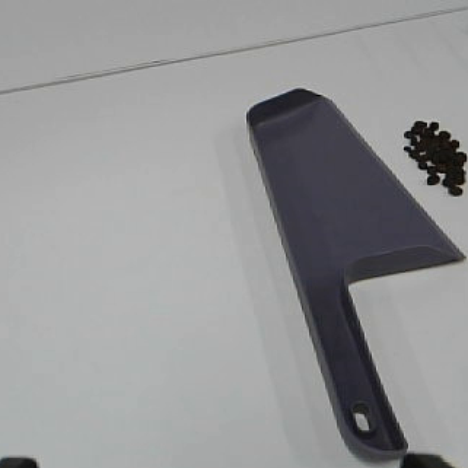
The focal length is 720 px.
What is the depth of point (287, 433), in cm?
42.0
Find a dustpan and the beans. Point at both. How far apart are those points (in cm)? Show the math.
Dustpan: at (343, 255), depth ~ 50.6 cm
Beans: at (438, 153), depth ~ 57.0 cm
Offset across the image ~ 12.1 cm
Depth offset = 57.0 - 50.6 = 6.4 cm
Total distance = sqrt(offset across the image**2 + depth offset**2) = sqrt(12.1**2 + 6.4**2) = 13.7 cm
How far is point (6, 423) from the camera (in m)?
0.442
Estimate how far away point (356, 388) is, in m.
0.432
